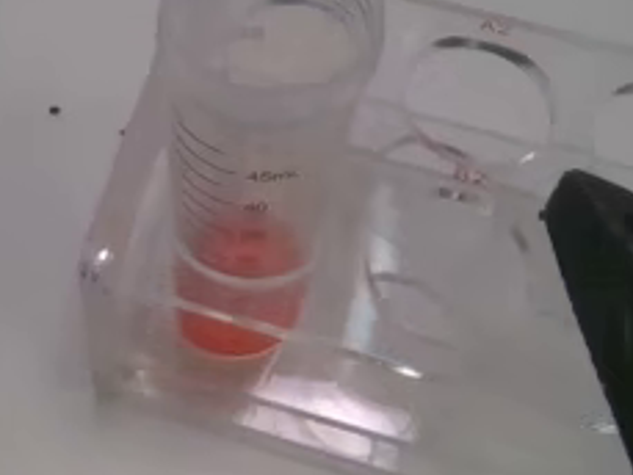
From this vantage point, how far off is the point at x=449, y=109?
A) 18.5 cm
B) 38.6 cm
A) 18.5 cm
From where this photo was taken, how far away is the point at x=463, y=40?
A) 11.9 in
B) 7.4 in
B) 7.4 in
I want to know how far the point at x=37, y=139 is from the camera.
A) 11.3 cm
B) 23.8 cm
B) 23.8 cm
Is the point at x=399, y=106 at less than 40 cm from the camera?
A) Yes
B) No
A) Yes
